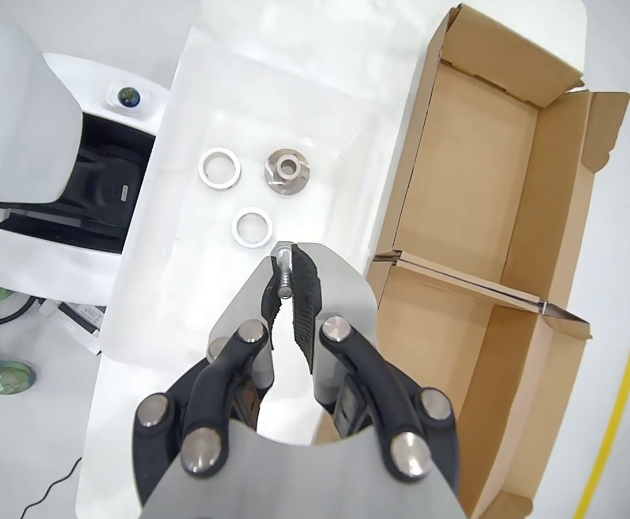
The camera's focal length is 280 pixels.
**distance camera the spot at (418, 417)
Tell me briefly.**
The spot at (418, 417) sits about 6.5 cm away.

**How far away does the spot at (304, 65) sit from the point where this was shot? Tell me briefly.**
Looks like 35.3 cm.

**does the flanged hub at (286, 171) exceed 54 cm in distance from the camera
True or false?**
False

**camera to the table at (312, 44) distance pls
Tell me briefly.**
Close to 35.4 cm.

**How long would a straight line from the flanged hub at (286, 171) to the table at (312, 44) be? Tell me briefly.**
17.5 cm or so.

